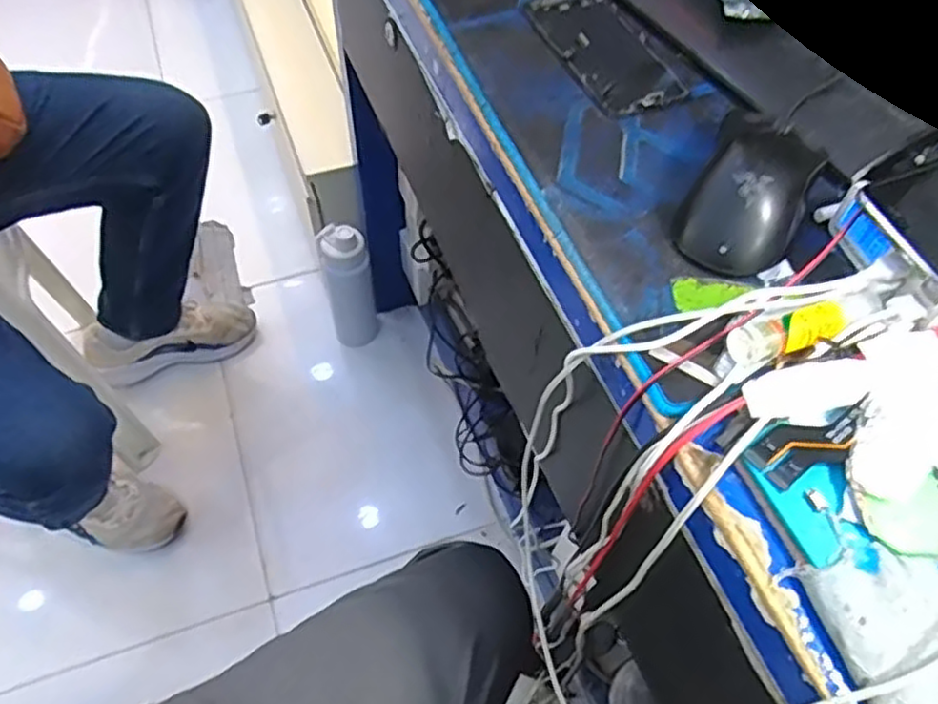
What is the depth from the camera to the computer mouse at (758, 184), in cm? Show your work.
Edges: (782, 130), (711, 273)
True size parallel to the image plane: about 9.5 cm
Size in pixels = sqrt((782 - 711)^2 + (273 - 130)^2) = 160 px
Focal length: about 700 px
Depth = focal length * true size / size in pixels = 700 * 9.5 / 160 = 41.6 cm
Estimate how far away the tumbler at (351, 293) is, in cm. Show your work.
Edges: (337, 225), (360, 346)
True size parallel to the image plane: about 21.5 cm
Size in pixels = sqrt((360 - 337)^2 + (346 - 225)^2) = 123 px
Depth = focal length * true size / size in pixels = 700 * 21.5 / 123 = 122.4 cm
